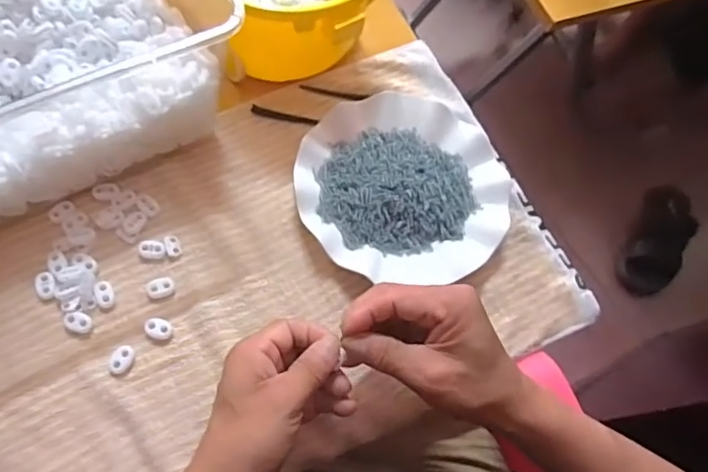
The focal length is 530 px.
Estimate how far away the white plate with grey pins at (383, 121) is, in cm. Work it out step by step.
Opposite edges: (293, 188), (510, 188)
Physical size ~ 18.8 cm
Apparent size = 510 - 293 = 217 px
Distance = focal length * physical size / apparent size = 530 * 18.8 / 217 = 45.9 cm
